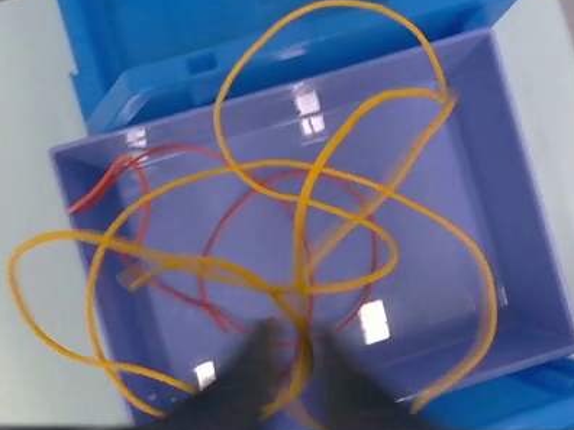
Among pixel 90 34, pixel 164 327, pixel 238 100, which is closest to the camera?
pixel 238 100

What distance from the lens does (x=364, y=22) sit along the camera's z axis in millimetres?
247

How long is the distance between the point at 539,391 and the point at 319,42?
185 millimetres

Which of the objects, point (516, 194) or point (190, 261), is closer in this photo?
point (516, 194)

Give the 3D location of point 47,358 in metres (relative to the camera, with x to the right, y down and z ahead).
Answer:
(-0.143, 0.086, 0.333)

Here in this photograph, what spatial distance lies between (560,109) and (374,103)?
0.128m

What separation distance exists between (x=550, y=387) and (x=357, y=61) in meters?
0.185

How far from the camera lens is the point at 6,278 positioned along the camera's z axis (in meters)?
0.337

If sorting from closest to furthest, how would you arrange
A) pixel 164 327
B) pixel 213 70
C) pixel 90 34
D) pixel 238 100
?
pixel 213 70, pixel 238 100, pixel 90 34, pixel 164 327

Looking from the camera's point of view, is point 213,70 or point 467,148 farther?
point 467,148

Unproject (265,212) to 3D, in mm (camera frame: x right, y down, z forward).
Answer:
(-12, -1, 342)

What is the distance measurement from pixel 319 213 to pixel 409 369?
0.106 m

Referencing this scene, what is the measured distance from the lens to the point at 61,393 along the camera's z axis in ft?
1.086

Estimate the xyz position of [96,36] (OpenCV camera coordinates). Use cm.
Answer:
(-10.1, -9.4, 31.0)

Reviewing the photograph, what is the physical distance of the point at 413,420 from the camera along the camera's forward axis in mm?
79

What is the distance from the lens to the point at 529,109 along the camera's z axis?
1.195 feet

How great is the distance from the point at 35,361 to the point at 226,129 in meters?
0.178

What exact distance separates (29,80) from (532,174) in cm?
29.3

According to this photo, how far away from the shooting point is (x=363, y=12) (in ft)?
0.811

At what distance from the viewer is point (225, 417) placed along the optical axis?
8.1 centimetres

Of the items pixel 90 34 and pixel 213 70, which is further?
pixel 90 34

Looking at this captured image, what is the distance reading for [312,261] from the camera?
34.0 cm

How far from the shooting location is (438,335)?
339 millimetres
